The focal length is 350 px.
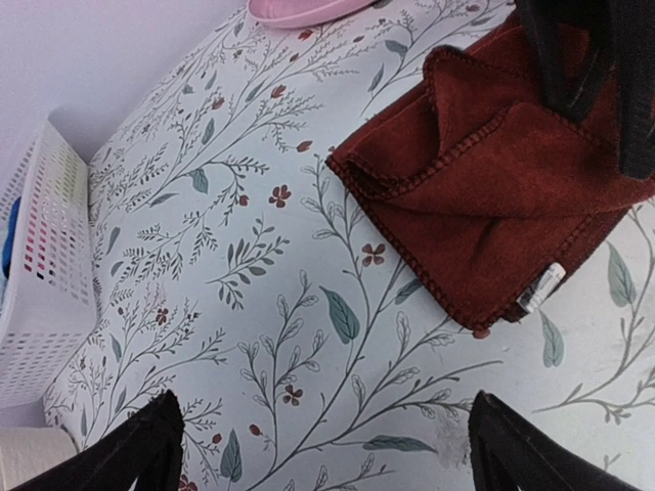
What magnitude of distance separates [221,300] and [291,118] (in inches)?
5.56

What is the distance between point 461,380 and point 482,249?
60 mm

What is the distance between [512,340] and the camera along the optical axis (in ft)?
0.45

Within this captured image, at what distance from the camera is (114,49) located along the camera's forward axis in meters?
0.36

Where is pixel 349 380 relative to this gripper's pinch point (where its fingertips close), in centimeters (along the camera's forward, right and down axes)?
(7.0, 1.2, 1.8)

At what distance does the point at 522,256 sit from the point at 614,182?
0.06 metres

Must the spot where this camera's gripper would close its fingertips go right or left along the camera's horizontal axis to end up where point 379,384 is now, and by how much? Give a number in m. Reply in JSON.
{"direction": "right", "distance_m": 0.026}

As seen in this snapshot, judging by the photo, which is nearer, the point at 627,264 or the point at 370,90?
the point at 627,264

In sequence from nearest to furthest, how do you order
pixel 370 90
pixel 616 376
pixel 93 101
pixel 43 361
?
pixel 616 376, pixel 370 90, pixel 43 361, pixel 93 101

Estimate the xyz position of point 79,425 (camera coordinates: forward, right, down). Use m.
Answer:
(0.251, -0.240, 0.181)

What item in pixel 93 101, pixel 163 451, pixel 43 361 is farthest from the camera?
pixel 93 101

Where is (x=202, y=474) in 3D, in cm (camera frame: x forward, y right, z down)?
(17.9, -7.8, 14.8)

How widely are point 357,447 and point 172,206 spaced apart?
9.31 inches

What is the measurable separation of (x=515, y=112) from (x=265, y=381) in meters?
0.19

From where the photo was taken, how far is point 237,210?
0.788 ft

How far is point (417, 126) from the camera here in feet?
0.57

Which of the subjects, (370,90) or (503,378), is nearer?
(503,378)

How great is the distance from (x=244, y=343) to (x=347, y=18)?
0.28 metres

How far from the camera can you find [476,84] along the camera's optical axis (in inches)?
5.91

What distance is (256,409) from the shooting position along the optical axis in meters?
0.18

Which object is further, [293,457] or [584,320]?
[293,457]

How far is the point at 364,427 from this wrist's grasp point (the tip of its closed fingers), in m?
0.07

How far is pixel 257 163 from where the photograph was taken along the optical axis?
0.25 metres

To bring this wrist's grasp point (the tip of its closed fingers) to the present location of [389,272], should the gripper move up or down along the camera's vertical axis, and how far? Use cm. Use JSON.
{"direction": "up", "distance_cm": 3.5}

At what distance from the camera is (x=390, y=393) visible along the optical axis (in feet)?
0.50

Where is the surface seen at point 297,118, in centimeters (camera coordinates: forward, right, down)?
(24.8, -2.0, -9.1)

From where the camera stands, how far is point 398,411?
0.15 m
